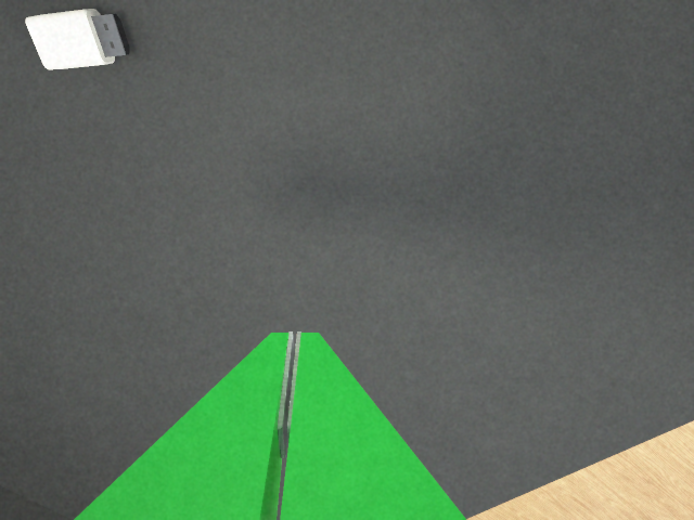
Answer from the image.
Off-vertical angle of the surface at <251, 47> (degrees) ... 90 deg
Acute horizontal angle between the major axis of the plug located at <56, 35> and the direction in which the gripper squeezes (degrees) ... 7 deg
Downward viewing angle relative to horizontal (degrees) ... 58 deg
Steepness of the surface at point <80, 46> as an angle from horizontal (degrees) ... 0 deg
